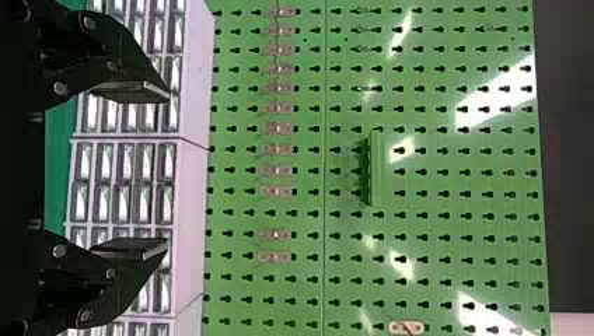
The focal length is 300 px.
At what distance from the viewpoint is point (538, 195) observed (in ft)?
2.209

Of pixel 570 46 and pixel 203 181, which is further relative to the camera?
pixel 570 46

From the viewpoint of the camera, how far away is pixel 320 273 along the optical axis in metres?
0.685

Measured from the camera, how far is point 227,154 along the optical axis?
0.722 meters

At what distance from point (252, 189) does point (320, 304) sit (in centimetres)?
30.4

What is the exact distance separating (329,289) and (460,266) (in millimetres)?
295

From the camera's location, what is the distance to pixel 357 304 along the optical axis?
2.284 feet

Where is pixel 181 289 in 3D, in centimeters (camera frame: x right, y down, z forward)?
(-22.7, 23.0, 58.3)

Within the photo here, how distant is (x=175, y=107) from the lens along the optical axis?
57.6cm

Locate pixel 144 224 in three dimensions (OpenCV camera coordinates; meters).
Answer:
(-0.284, 0.100, 0.557)

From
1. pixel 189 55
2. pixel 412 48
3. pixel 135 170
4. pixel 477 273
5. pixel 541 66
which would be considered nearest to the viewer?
pixel 135 170

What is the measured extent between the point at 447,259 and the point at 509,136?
0.318m

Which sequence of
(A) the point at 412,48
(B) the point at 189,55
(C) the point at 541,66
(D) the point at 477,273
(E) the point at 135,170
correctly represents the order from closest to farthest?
(E) the point at 135,170 < (B) the point at 189,55 < (D) the point at 477,273 < (A) the point at 412,48 < (C) the point at 541,66

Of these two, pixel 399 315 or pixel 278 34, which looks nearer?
pixel 399 315

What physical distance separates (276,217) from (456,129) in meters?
0.464

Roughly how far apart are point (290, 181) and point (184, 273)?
29.7 cm

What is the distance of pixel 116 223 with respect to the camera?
1.839ft

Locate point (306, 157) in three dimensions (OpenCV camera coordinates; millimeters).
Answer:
(18, -31, 711)

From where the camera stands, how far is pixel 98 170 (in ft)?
1.868

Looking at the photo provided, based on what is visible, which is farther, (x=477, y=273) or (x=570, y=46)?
(x=570, y=46)

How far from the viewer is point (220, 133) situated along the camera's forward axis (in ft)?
2.388

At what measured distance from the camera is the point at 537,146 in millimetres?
684

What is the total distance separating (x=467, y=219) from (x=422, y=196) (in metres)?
0.114
